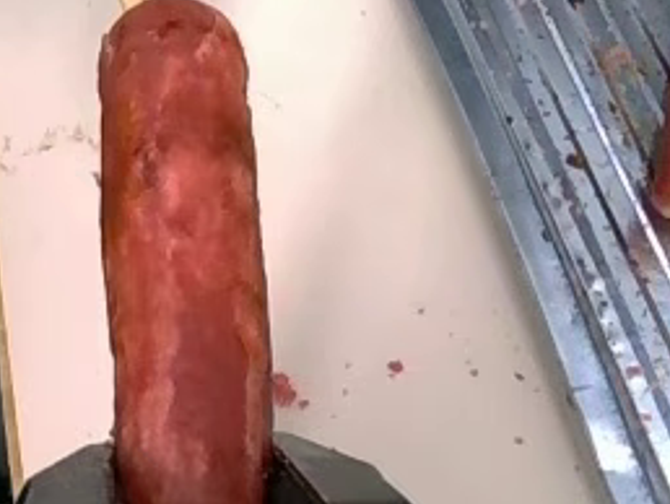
Point column 499, row 435 lies at roughly 24.5 cm from the camera.
Looking through the camera, point column 351, row 328 is about 26.8 cm away.
The scene depth at point column 297, row 167 is 29.7 cm.
Point column 414, row 414 sits 25.3 cm from the camera.
